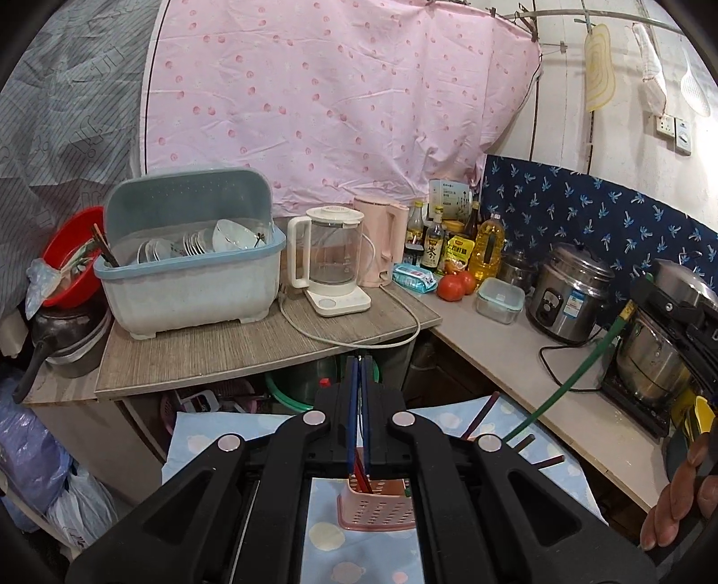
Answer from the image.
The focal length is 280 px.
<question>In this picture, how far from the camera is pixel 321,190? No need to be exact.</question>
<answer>Around 78 cm.</answer>
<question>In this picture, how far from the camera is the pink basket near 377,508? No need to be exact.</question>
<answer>Around 23 cm.</answer>
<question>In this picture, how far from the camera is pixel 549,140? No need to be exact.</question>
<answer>Around 85 cm.</answer>
